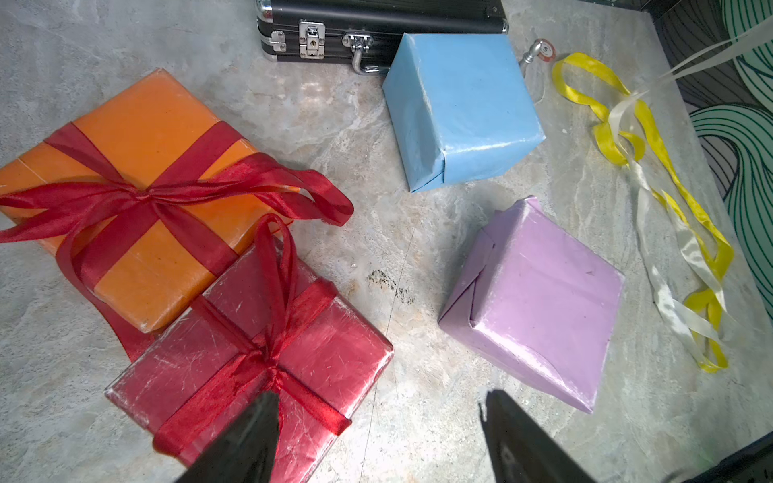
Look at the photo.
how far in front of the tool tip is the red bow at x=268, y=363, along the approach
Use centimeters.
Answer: 6.2 cm
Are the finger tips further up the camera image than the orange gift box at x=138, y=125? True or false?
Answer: False
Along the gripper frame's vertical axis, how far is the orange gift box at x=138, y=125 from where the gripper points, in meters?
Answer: Up 0.073 m
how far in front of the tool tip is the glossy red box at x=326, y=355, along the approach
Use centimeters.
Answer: 7.8 cm
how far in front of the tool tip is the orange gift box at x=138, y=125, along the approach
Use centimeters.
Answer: 14.7 cm
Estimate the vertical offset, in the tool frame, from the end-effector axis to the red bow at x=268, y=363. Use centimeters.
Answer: Down 5.4 cm
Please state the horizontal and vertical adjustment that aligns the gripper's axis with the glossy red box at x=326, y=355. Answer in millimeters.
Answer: Left 39 mm and down 65 mm
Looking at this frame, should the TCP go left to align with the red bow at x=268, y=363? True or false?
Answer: True
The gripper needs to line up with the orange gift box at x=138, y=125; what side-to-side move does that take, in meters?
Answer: Left 0.174 m
